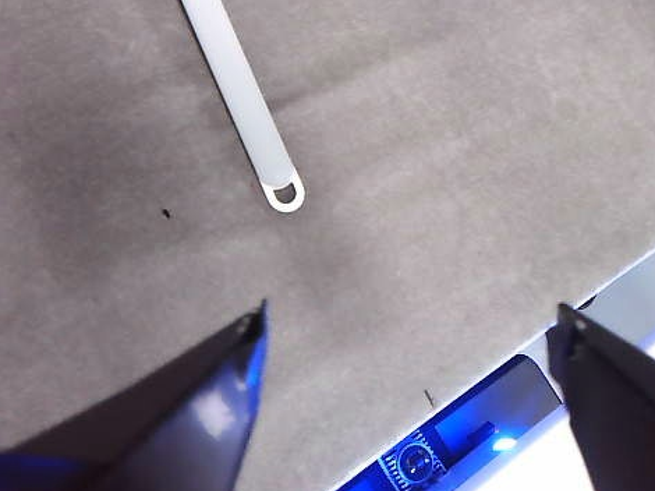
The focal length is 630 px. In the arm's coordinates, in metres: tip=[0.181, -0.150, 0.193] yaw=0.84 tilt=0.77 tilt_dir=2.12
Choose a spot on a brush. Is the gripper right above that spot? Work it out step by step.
Brush: at (220, 36)
Where the gripper would land: (305, 395)
Offset right in the picture ≈ -0.057 m
Offset up in the picture ≈ 0.173 m
Picture right, in the arm's axes = (cos(yaw), sin(yaw)) = (cos(0.84), sin(0.84)) = (0.667, 0.745)
Picture up, in the arm's axes = (-sin(yaw), cos(yaw)) = (-0.745, 0.667)
Move = offset right · picture right + offset up · picture up = -0.057 · (0.667, 0.745) + 0.173 · (-0.745, 0.667) = (-0.167, 0.073) m
Target = tip + move = (0.181, -0.150) + (-0.167, 0.073) = (0.014, -0.077) m
Length of the move = √((-0.167)² + 0.073²) = 0.182 m
Lined up (within 0.02 m)? 0.182 ≥ 0.02, so no
